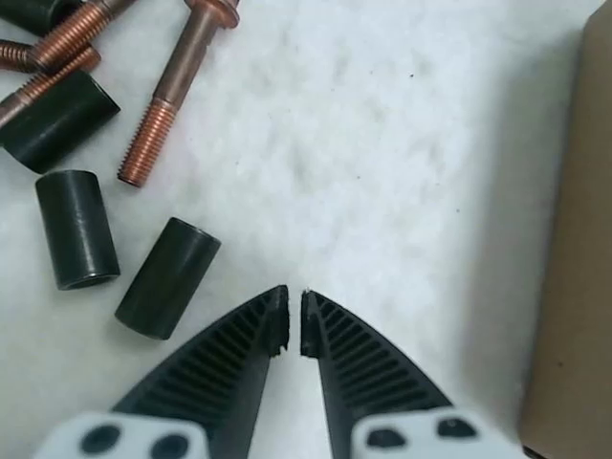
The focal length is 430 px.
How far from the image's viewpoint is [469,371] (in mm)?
158

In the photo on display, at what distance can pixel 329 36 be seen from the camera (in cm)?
17.1

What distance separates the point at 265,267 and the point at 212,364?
2.55 inches

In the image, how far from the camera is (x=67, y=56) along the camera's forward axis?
15.2 cm

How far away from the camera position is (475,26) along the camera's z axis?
17.4 centimetres

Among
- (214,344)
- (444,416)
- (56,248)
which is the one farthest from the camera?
(56,248)

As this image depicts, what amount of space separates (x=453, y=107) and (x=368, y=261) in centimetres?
7.0

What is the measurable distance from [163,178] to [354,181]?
0.07 metres

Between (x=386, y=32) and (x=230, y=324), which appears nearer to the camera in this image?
(x=230, y=324)

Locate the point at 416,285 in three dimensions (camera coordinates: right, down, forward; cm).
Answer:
(3.8, 2.1, 16.1)

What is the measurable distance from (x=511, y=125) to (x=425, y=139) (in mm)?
35

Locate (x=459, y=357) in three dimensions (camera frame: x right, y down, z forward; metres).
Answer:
(0.053, 0.047, 0.158)

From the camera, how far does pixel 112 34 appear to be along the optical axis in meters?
0.16

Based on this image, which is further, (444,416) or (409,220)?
(409,220)

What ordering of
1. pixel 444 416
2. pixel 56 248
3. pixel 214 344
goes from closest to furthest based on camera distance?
pixel 444 416, pixel 214 344, pixel 56 248

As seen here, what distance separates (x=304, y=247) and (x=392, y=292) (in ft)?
0.12

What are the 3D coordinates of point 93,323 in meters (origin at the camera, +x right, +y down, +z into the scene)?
(-0.077, 0.033, 0.152)

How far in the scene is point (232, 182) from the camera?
6.39 inches

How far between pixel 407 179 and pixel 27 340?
0.488 ft

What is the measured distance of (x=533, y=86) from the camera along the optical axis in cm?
17.3

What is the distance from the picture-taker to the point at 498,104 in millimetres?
171

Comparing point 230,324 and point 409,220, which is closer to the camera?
point 230,324

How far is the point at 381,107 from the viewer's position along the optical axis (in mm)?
169
